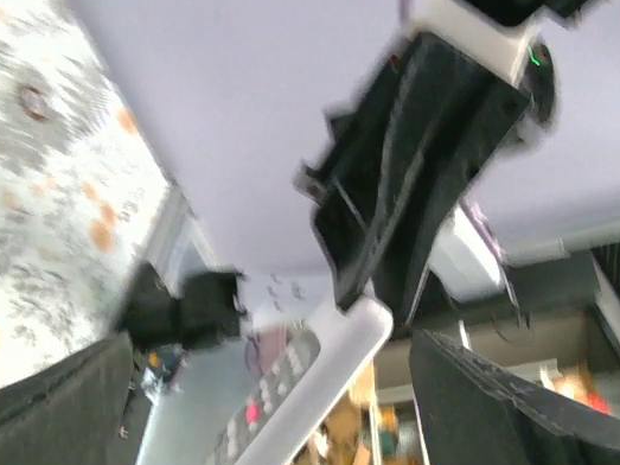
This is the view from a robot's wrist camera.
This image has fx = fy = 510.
* **the remote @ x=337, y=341 left/right of gripper:** right
* **the remote range from camera (millimetres):** 189
